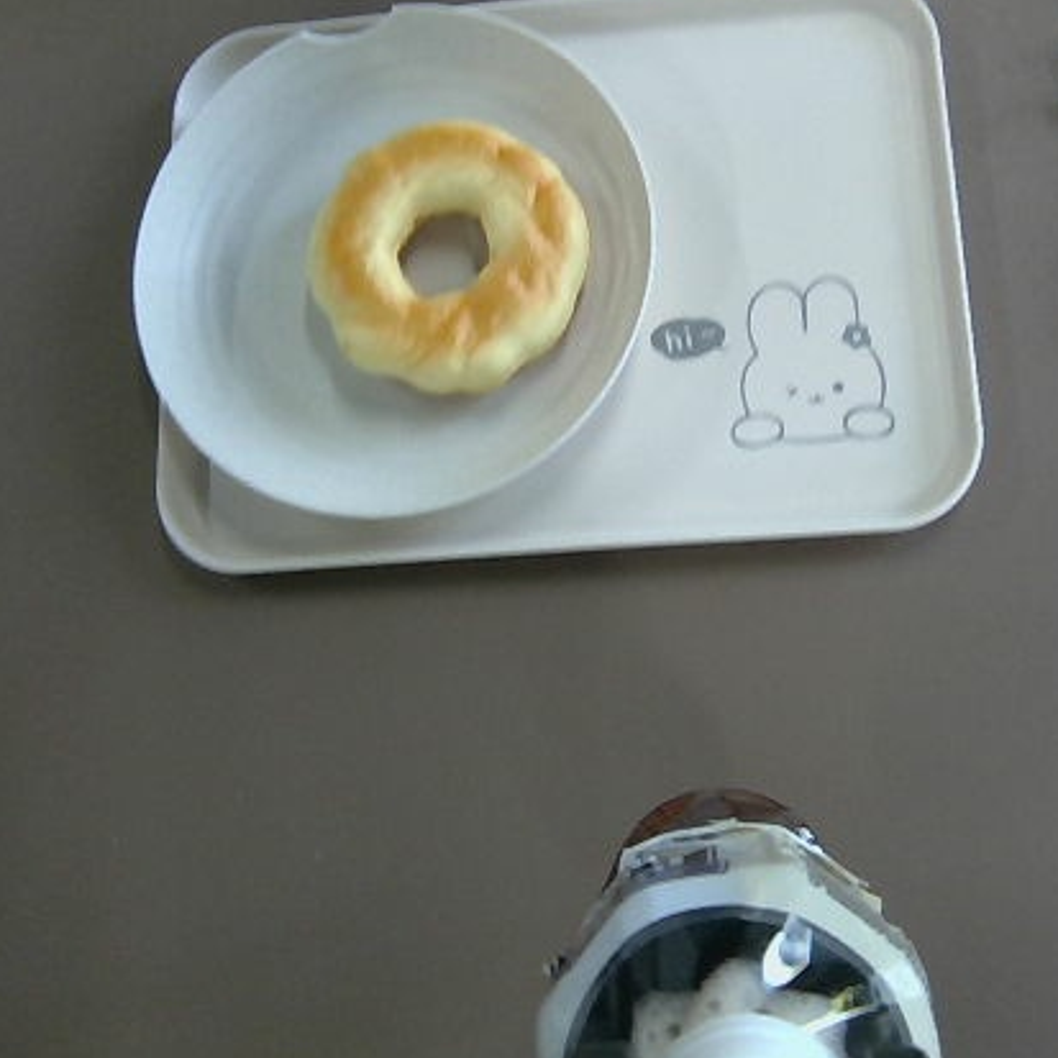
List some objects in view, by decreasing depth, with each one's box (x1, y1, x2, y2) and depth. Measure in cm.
- white bowl: [133, 8, 653, 517]; 46.2 cm
- yellow donut: [307, 120, 589, 392]; 42.7 cm

